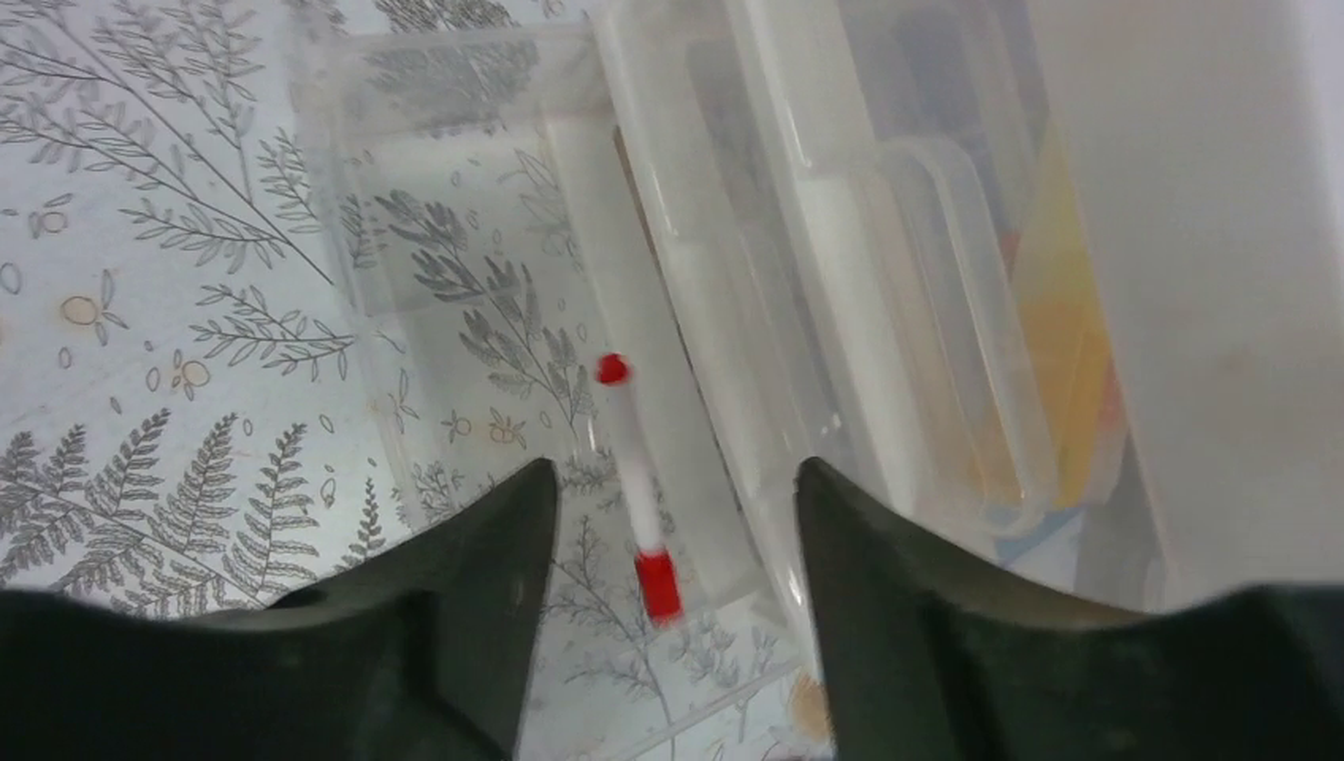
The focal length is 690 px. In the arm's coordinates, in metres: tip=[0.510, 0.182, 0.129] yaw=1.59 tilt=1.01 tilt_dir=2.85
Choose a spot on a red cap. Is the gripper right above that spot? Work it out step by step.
Red cap: at (655, 571)
Going straight down, the gripper lands at: (537, 455)
Error right in the image: about 0.048 m
Error up in the image: about -0.048 m
Image right, in the arm's axes = (cos(yaw), sin(yaw)) = (cos(1.59), sin(1.59)) = (-0.019, 1.000)
Image up, in the arm's axes = (-sin(yaw), cos(yaw)) = (-1.000, -0.019)
Move = error right * image right + error up * image up = 0.048 * (-0.019, 1.000) + (-0.048) * (-1.000, -0.019) = (0.047, 0.049) m
Target = tip + move = (0.510, 0.182) + (0.047, 0.049) = (0.557, 0.231) m
Distance to move = sqrt(0.047^2 + 0.049^2) = 0.068 m
Lined up (within 0.02 m)? 0.068 >= 0.02, so no
